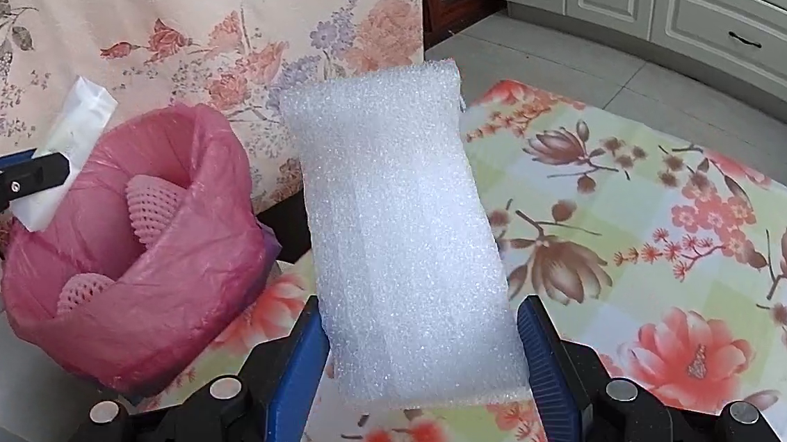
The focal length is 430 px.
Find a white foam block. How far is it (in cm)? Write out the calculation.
Pixel: (411, 283)
Endpoints: (315, 261), (489, 226)
Span in the image = √((489 − 315)² + (261 − 226)²) = 177 px
Real span ≈ 5.0 cm
Depth = focal length × real span / span in the image = 430 × 5.0 / 177 = 12.1 cm
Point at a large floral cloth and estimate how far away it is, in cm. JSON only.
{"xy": [708, 283], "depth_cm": 22.8}
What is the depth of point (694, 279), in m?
0.232
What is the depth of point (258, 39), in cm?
43.4
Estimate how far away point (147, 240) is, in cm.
33.7
